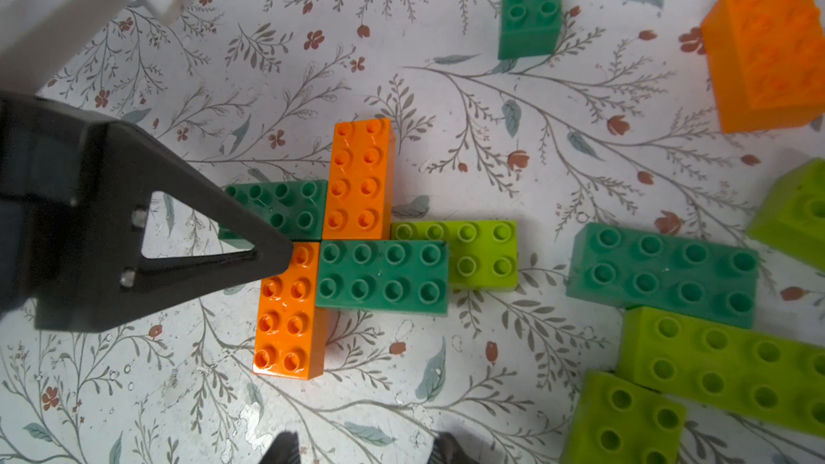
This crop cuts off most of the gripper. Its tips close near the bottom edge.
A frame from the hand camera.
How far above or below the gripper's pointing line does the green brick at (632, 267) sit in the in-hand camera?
18 mm up
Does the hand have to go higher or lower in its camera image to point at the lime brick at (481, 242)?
up
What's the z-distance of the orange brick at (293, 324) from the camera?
172 mm
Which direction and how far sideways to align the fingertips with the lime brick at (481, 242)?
57 mm right
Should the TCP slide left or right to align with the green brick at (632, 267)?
right
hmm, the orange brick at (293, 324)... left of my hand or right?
left
